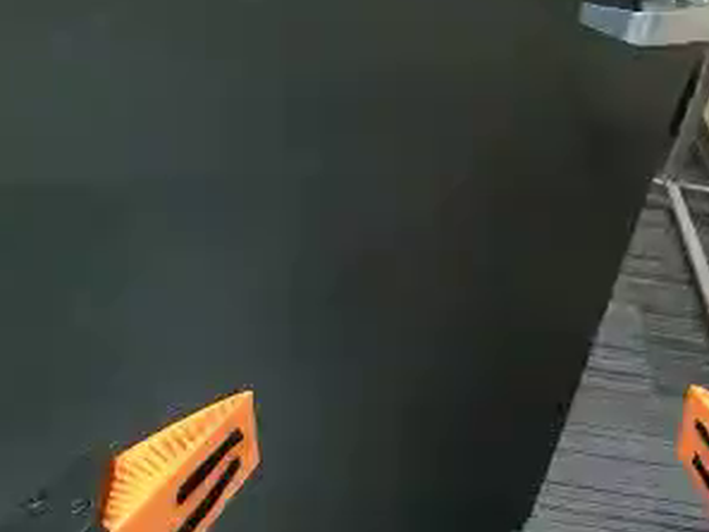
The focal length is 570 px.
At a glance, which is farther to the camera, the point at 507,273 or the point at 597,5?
the point at 507,273

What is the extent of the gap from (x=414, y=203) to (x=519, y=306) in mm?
229

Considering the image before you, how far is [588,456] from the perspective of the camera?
1.208 metres

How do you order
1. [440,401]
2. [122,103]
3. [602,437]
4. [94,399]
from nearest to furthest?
[122,103], [94,399], [440,401], [602,437]

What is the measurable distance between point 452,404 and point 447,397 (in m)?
0.021

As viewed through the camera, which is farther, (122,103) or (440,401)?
(440,401)

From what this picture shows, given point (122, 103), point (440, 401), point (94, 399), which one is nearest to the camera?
point (122, 103)

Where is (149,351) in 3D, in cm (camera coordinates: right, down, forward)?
(-15.0, 6.5, 45.8)

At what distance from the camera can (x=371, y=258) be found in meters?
0.496

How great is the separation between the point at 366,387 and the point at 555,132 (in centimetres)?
31.8

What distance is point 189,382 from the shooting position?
493 millimetres

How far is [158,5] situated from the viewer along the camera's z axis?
32.7 cm

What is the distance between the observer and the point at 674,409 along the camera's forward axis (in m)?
1.289

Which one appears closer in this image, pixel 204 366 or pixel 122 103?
pixel 122 103

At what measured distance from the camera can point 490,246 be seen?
552mm

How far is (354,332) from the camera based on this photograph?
1.779 ft

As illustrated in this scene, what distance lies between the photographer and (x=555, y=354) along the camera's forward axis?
73.7 cm

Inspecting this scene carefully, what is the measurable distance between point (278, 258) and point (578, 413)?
108.9cm

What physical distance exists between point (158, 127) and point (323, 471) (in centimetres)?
43.2

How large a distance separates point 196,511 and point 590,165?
50.4cm

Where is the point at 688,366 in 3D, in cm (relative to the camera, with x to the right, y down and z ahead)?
(89.4, 26.9, 139.3)

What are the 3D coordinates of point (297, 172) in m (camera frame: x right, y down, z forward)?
(-0.038, -0.066, 0.420)

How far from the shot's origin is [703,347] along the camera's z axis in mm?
1444
